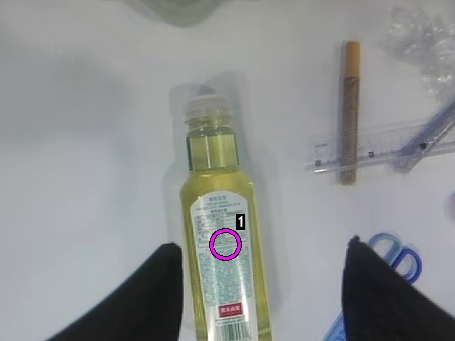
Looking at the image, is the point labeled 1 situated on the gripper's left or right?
left
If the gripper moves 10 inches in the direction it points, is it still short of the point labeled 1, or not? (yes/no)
no
